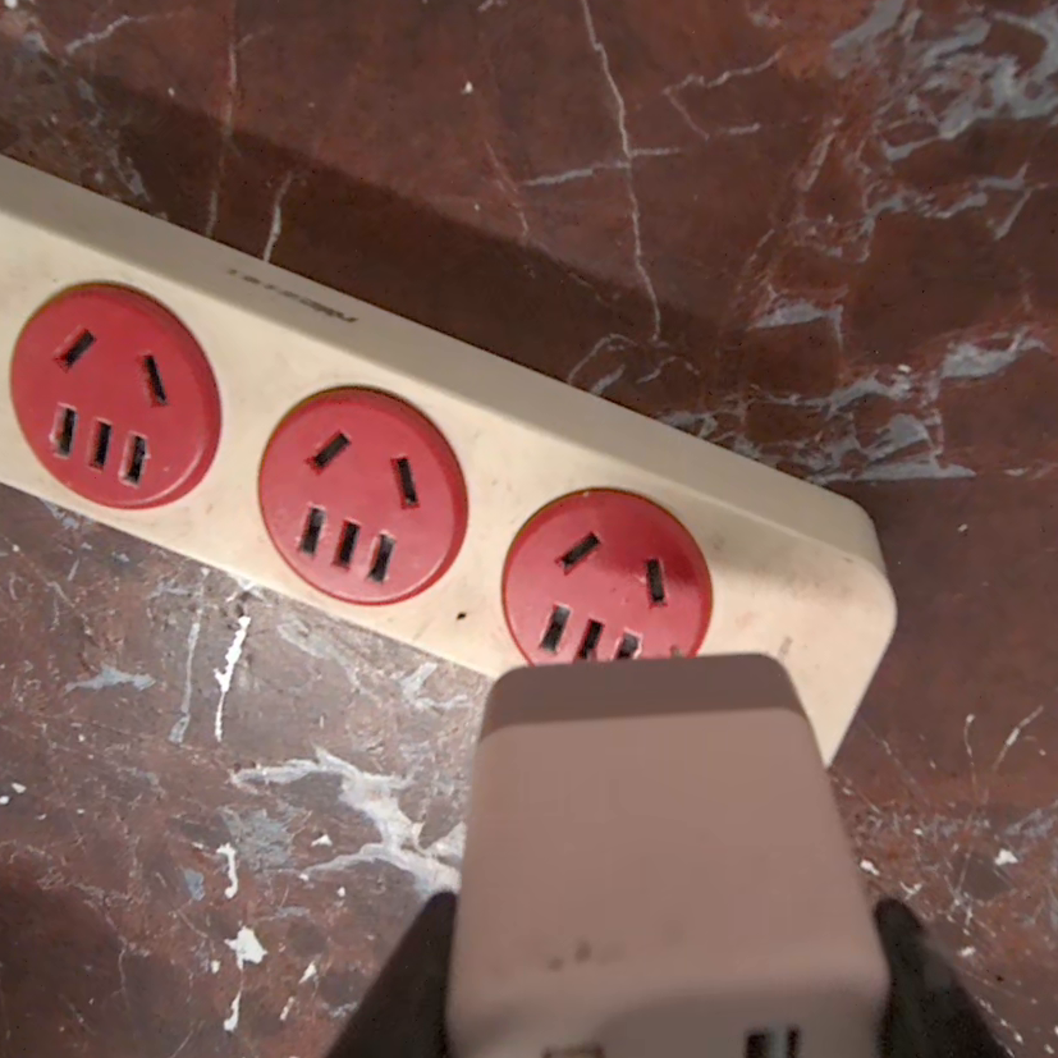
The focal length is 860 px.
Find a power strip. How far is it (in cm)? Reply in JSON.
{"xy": [800, 584], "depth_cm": 14.7}
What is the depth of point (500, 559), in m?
0.151
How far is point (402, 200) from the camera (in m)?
0.165
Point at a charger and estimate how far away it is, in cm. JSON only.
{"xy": [654, 810], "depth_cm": 9.1}
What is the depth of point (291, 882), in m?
0.209
